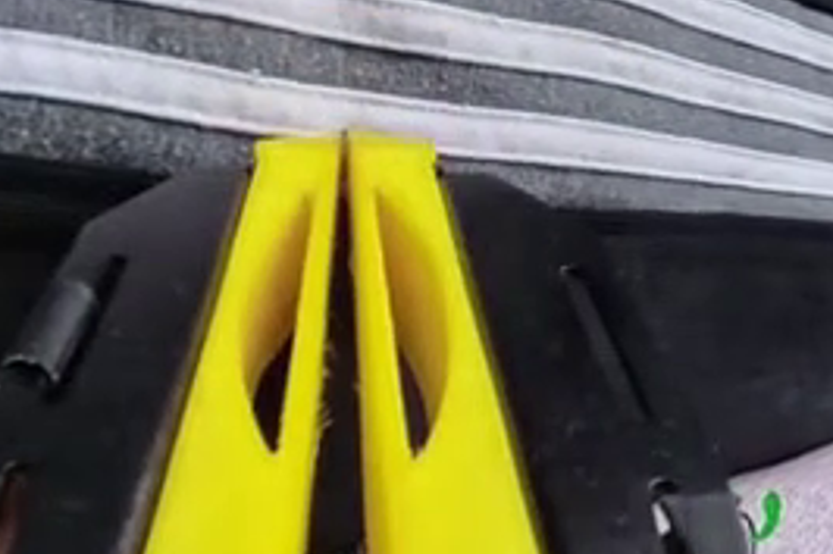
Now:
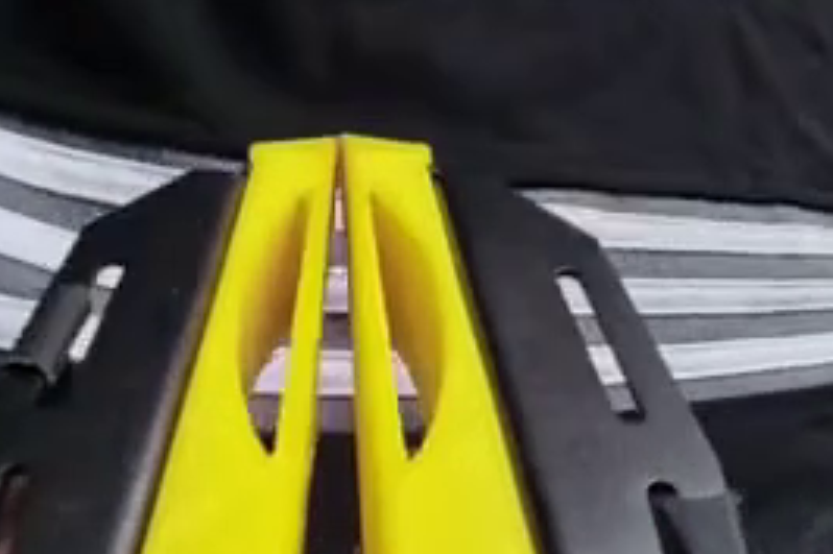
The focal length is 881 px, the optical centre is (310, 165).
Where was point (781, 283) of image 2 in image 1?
out of view
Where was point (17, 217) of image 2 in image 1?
out of view
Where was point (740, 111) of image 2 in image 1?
out of view
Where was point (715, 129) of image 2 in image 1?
out of view
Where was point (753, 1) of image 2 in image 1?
out of view
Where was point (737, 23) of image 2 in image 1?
out of view
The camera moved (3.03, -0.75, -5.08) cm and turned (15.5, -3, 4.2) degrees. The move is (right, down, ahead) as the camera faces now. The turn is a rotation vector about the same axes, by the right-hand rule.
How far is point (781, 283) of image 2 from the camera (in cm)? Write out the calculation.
In image 1: out of view, so can't triangulate
Estimated depth ≈ 34.9 cm
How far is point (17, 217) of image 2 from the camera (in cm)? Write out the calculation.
In image 1: out of view, so can't triangulate
Estimated depth ≈ 22.6 cm
